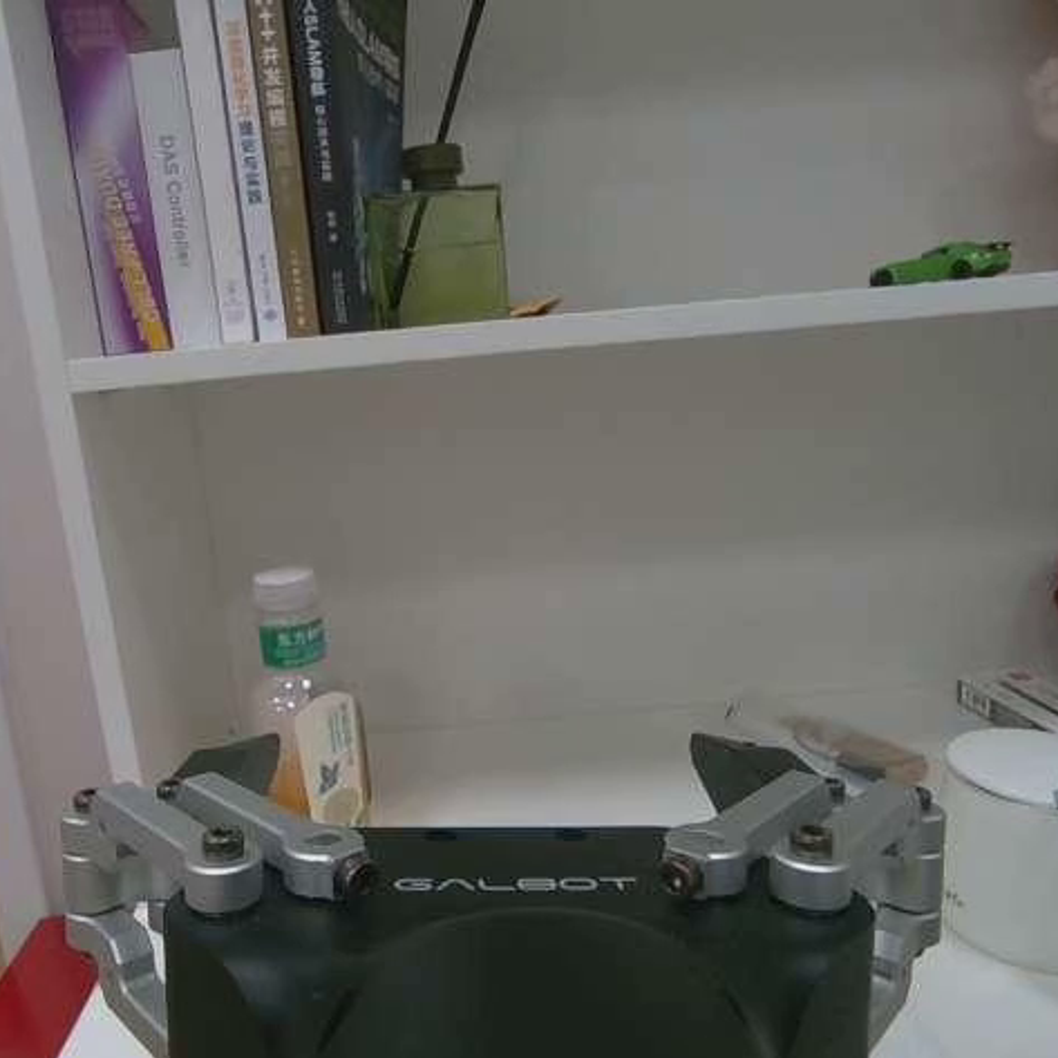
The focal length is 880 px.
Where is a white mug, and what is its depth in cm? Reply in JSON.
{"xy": [1043, 846], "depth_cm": 42.7}
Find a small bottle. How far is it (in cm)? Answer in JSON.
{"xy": [291, 705], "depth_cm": 54.8}
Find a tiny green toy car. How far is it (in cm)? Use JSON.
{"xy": [942, 262], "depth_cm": 55.0}
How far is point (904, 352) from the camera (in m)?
0.72
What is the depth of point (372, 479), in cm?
74.2
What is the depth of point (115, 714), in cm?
53.0
